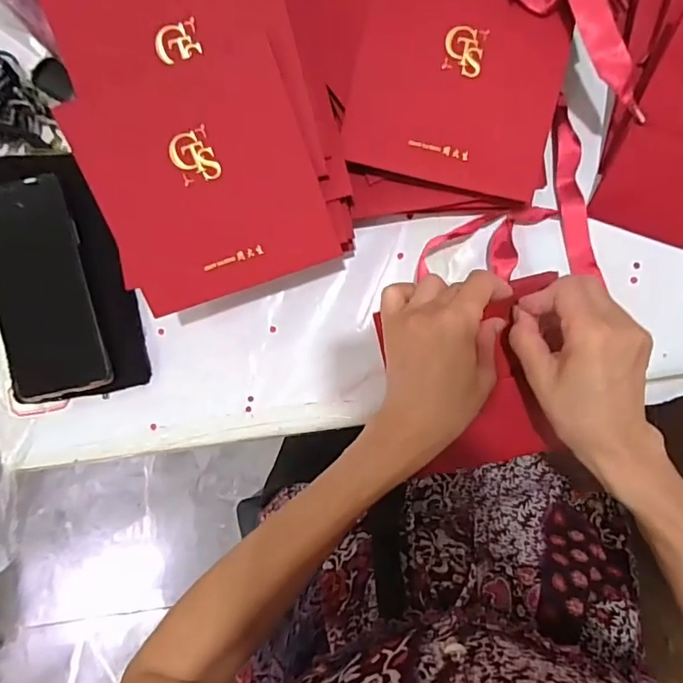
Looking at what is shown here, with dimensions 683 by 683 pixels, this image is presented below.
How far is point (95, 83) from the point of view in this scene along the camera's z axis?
33.7cm

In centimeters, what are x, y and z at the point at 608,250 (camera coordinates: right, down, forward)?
(20.6, -6.9, 38.5)

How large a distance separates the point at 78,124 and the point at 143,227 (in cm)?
6.7

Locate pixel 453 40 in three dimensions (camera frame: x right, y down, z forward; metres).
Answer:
(0.078, -0.203, 0.357)

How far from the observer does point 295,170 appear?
34.6 centimetres

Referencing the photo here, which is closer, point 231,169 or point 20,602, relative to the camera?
point 231,169

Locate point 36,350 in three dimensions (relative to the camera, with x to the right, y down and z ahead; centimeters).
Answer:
(-23.9, 0.9, 42.7)

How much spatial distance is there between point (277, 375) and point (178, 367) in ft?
0.276

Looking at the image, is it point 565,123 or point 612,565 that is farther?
point 612,565

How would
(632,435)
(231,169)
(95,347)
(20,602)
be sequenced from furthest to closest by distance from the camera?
(20,602) → (95,347) → (231,169) → (632,435)

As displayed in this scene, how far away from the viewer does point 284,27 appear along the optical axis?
12.96 inches

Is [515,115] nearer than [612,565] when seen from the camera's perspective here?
Yes

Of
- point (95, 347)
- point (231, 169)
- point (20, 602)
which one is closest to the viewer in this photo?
point (231, 169)

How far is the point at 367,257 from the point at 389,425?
150mm

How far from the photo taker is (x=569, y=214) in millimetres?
387

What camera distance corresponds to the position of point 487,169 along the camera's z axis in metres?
0.364

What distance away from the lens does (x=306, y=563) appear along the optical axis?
0.319 meters

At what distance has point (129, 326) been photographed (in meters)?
0.435

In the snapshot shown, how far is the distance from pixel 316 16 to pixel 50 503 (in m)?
1.380

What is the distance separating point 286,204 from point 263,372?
14.1 cm

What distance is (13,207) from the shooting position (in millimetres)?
415

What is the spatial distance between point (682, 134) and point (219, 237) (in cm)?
32.2

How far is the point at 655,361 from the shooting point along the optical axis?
0.380 m
